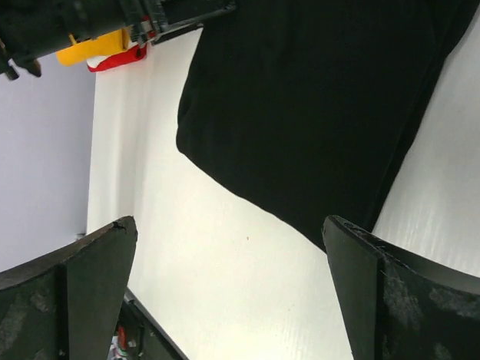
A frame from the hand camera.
How far must the jaws travel forward to reach the level of the black cloth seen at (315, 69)?
a) 85 mm b) 168 mm
Answer: b
Which side would I find the black cloth on relative to my fingers, left or right?
a) left b) right
Answer: b
